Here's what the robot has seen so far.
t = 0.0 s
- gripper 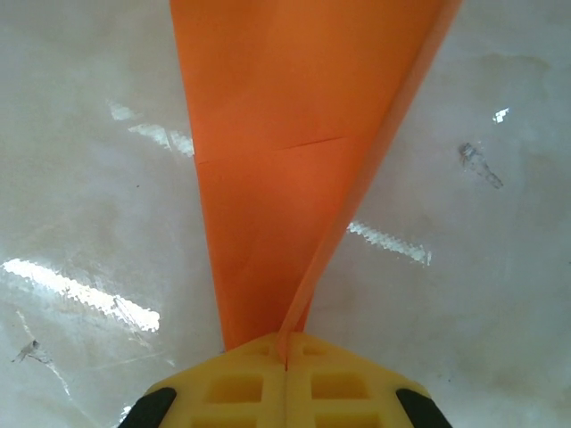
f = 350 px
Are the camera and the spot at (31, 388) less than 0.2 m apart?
yes
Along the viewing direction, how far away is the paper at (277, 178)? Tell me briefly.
Roughly 0.09 m.
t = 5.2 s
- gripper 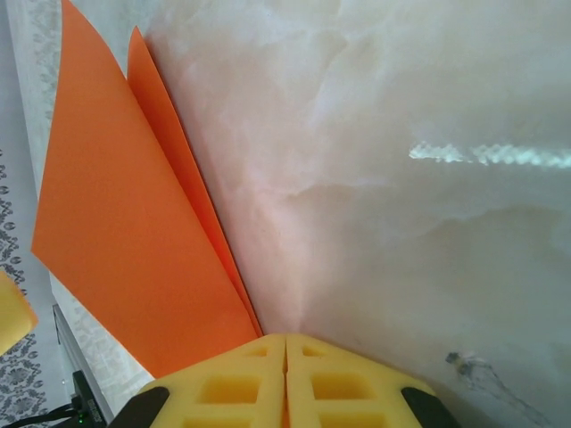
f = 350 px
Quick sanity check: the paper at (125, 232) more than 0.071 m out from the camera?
yes
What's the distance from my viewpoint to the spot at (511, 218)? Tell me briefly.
Estimated at 0.05 m.
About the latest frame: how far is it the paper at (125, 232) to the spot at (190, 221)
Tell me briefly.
roughly 0.02 m
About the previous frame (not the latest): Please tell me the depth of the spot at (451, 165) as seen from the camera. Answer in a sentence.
The spot at (451, 165) sits about 0.09 m away.
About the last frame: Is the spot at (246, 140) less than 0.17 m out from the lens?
yes
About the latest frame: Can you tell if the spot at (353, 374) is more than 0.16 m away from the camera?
no
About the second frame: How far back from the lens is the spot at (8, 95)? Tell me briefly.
0.52 m.
